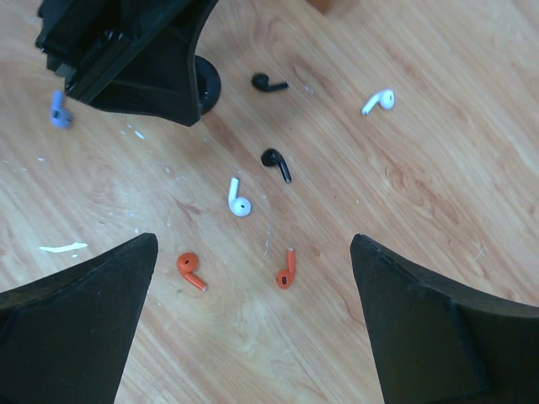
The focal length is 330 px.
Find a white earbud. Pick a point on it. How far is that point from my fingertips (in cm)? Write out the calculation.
Where the fingertips would meet: at (252, 243), depth ≈ 14.9 cm
White earbud: at (238, 204), depth ≈ 26.2 cm
Forward = object depth − fingertip depth = 26.2 − 14.9 = 11.3 cm
Right of the fingertips ≈ -1.6 cm
Down from the fingertips ≈ -1.6 cm
Distance = √(forward² + right² + down²) = √(11.3² + (-1.6)² + (-1.6)²) = 11.5 cm
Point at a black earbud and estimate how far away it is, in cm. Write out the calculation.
Pixel: (261, 80)
Edges: (252, 78), (281, 89)
Span in the image = √((281 − 252)² + (89 − 78)²) = 31 px
Physical span ≈ 2.8 cm
Distance = focal length × physical span ÷ span in the image = 330 × 2.8 ÷ 31 = 29.8 cm
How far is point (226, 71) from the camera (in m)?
0.287
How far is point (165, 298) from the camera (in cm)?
25.8
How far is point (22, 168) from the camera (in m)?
0.257
